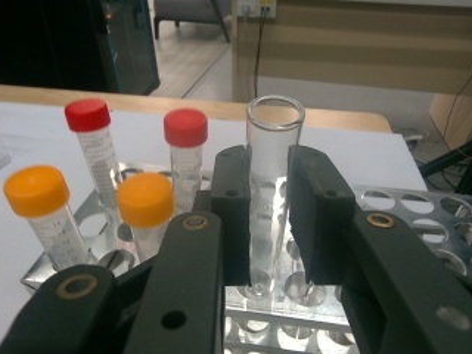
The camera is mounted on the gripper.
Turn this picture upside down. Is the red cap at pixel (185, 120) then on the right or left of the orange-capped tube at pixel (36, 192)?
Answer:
Left.
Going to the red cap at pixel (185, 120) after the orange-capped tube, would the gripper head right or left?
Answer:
Right.
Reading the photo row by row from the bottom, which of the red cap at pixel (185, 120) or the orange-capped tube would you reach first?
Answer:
The orange-capped tube.
